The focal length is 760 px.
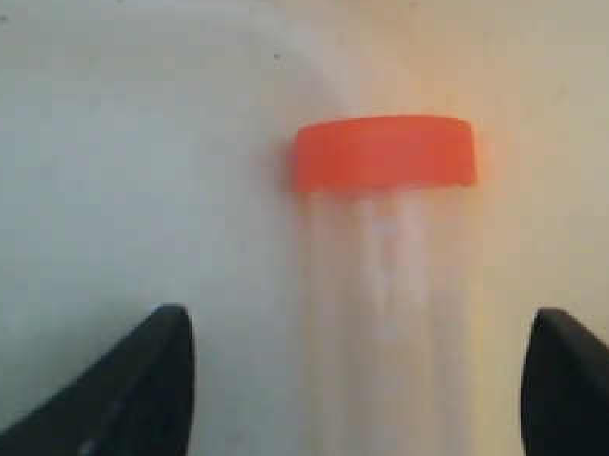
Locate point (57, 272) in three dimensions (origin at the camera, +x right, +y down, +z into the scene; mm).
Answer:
(-38, 7, 124)

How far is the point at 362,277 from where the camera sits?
0.14 metres

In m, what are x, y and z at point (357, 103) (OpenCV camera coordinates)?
(0.010, -0.024, 0.147)

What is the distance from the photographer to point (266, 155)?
0.457ft

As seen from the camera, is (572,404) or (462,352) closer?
(572,404)

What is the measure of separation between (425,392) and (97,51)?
84mm

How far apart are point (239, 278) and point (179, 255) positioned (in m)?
0.01

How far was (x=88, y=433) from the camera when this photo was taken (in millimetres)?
84

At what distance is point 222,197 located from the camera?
0.14 m

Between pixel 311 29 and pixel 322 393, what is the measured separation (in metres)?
0.07

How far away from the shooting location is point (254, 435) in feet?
0.44

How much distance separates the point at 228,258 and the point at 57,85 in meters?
0.04

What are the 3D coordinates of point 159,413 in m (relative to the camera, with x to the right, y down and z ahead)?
(-0.018, 0.024, 0.102)

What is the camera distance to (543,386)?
0.360ft

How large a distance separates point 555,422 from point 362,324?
4.4 centimetres

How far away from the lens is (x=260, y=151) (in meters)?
0.14

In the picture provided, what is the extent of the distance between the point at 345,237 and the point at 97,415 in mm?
64

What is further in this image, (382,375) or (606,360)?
(382,375)

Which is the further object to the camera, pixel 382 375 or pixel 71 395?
pixel 382 375

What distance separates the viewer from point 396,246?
14.1cm

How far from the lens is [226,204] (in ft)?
0.44
